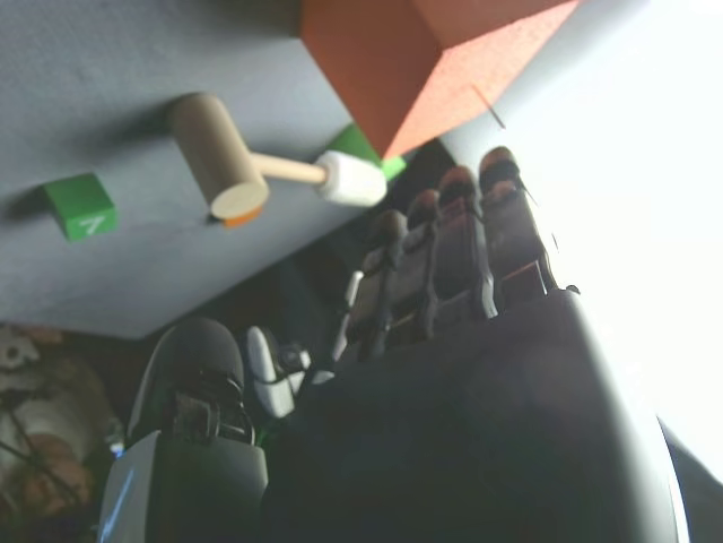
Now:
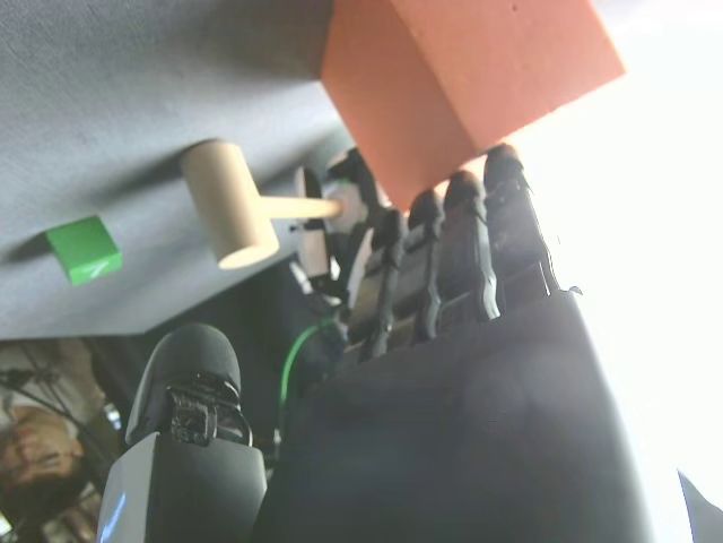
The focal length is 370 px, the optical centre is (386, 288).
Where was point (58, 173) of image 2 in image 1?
[56, 114]
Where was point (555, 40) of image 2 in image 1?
out of view
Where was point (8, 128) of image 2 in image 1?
[12, 52]
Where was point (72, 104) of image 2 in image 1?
[71, 33]
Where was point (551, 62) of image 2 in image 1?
out of view
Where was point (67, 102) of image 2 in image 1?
[66, 30]
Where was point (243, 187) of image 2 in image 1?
[234, 138]
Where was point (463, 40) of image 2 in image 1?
out of view
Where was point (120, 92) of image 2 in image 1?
[114, 25]
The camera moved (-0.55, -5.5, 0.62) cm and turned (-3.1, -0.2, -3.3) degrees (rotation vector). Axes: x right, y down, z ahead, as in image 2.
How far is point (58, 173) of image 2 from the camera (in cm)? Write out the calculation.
Match in image 1: (56, 114)
Lens distortion: small
Corrected for the turn = (56, 114) rotated by (3.1, 0.2, 3.3) degrees = (60, 70)
Disparity in y = 70 - 173 = -103 px
Pixels from centre = 70 - 288 = -218 px
Depth = (focal length · move down - pixels from centre · move ahead) / disparity = (370 · (-5.5) - (-218) · 0.62) / (-103) = (-2035 - (-135.16)) / (-103) = -1899.84 / (-103) = 18.4 cm
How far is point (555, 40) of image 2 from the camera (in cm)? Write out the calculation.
Match in image 1: out of view, so can't triangulate
Depth ≈ 16.2 cm
